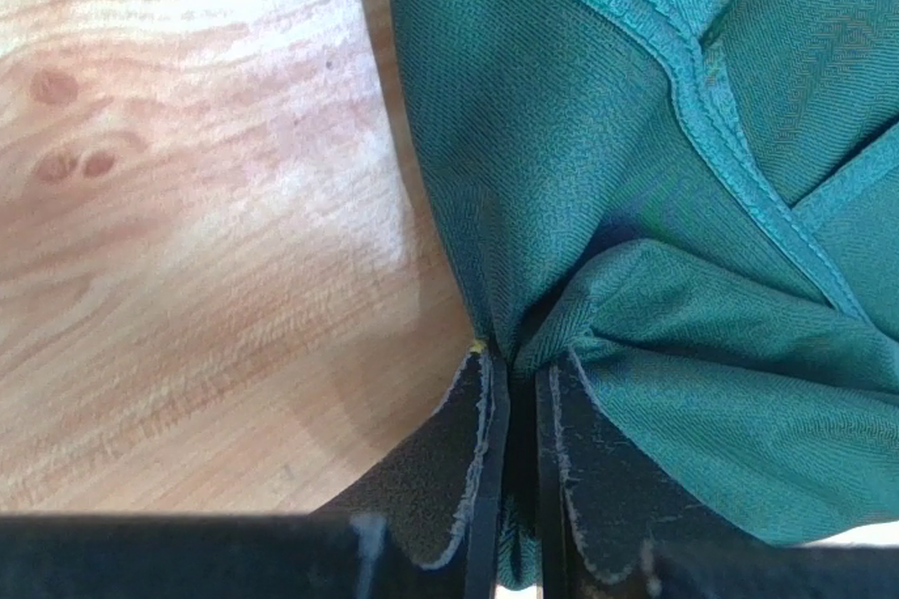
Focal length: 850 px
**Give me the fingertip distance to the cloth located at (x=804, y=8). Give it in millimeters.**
90 mm.

